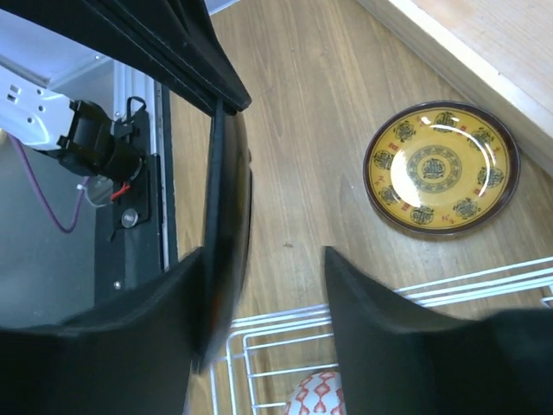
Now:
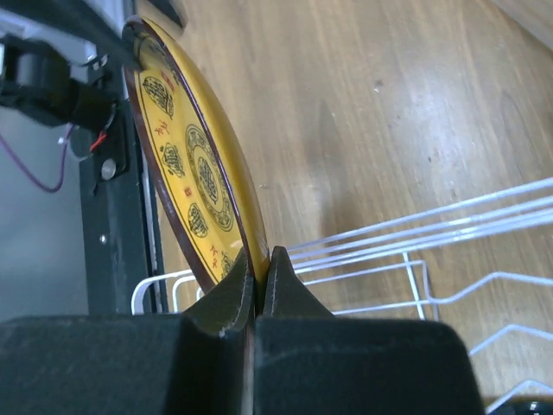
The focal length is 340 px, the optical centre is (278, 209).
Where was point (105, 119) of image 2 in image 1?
[132, 172]
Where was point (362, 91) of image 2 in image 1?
[377, 170]
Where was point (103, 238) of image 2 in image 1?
[117, 284]
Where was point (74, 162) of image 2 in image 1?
[91, 207]
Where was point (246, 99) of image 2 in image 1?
[272, 167]
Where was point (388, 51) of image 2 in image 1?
[399, 140]
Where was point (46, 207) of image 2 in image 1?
[53, 250]
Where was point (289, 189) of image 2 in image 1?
[311, 248]
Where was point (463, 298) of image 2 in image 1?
hidden
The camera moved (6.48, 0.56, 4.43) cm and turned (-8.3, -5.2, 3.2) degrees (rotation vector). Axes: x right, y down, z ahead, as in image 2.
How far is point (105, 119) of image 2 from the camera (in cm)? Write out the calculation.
Match in image 1: (132, 172)
Lens distortion: small
With the camera's turn undone = (132, 172) rotated by (8.3, 5.2, -3.2) degrees = (161, 131)
Disparity in x = 161 - 105 = 56 px
Pixels from centre = 161 - 278 = -117 px
Depth = (focal length * move right - pixels from centre * move ahead) / disparity = (340 * 6.48 - (-117) * 4.43) / 56 = (2203.2 - (-518.31)) / 56 = 2721.51 / 56 = 48.6 cm
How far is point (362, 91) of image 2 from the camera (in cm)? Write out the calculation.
Match in image 1: (377, 170)
Lens distortion: small
With the camera's turn undone = (377, 170) rotated by (8.3, 5.2, -3.2) degrees = (411, 110)
Disparity in x = 411 - 362 = 49 px
Pixels from centre = 411 - 278 = 133 px
Depth = (focal length * move right - pixels from centre * move ahead) / disparity = (340 * 6.48 - 133 * 4.43) / 49 = (2203.2 - 589.19) / 49 = 1614.01 / 49 = 32.9 cm
